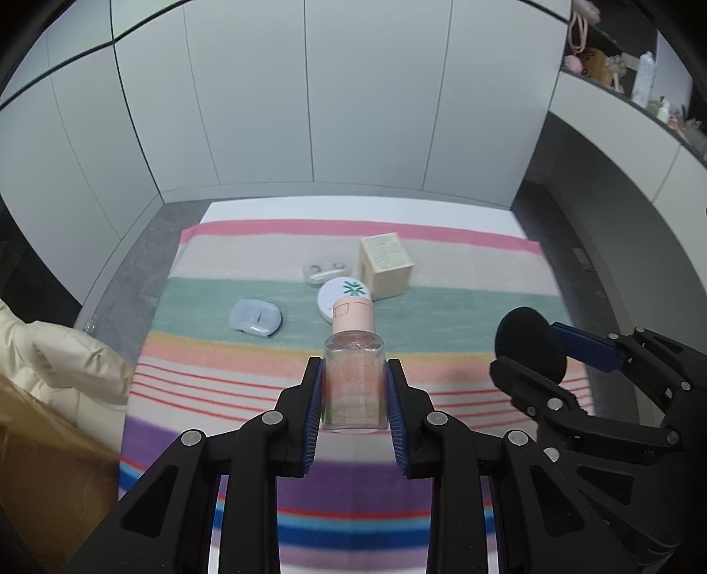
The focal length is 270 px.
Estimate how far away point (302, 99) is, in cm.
77.3
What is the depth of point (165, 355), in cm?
25.0
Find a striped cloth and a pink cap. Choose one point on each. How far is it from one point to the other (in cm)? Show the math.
Striped cloth: pixel (352, 515), depth ≈ 17.6 cm
Pink cap: pixel (352, 313), depth ≈ 12.3 cm
Difference across the image ≈ 17.6 cm
Depth difference = 17.6 − 12.3 = 5.3 cm
Total distance = √(difference across the image² + depth difference²) = √(17.6² + 5.3²) = 18.4 cm
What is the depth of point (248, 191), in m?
1.140
